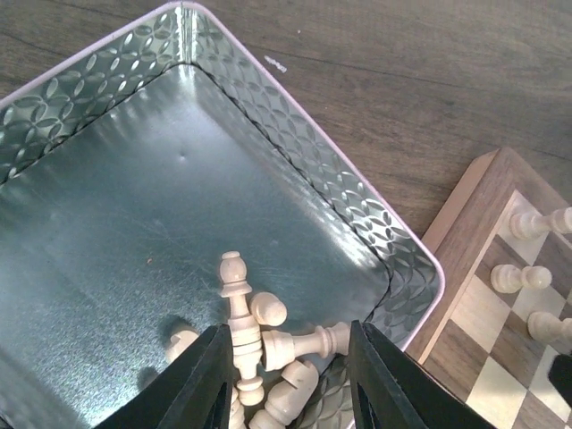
Input: whats the distance gripper tips -> the board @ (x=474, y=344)
Roughly is fine. Don't use digits.
Output: one hundred thirty-four millimetres
Input: whats the distance gripper tips -> the silver tray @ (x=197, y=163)
Roughly is fine. Don't use digits.
Output: one hundred seventeen millimetres
